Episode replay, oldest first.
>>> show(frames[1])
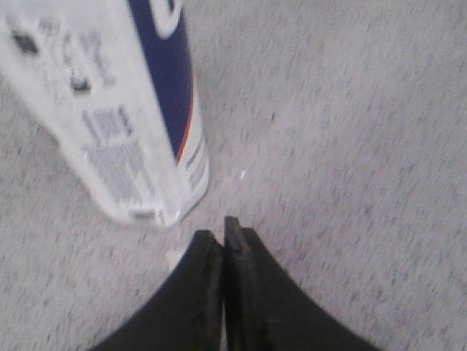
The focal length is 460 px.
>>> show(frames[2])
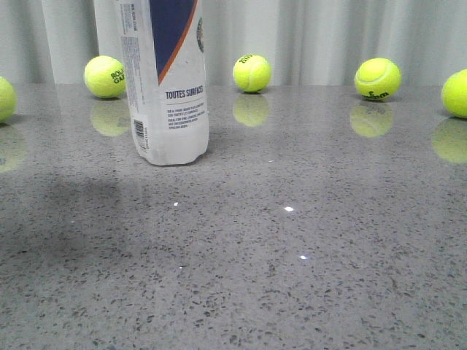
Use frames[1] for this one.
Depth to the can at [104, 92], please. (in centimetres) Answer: 16.7 centimetres.
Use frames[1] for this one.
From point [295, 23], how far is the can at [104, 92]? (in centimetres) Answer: 25.1 centimetres.
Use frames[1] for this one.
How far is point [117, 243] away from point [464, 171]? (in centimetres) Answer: 22.8 centimetres.
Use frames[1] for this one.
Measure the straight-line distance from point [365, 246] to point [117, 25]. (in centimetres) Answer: 20.2 centimetres.
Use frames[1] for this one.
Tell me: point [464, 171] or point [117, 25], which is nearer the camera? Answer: Point [117, 25].
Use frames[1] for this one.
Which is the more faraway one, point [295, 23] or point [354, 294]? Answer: Point [295, 23].
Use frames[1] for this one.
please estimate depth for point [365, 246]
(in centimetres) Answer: 28.3 centimetres.
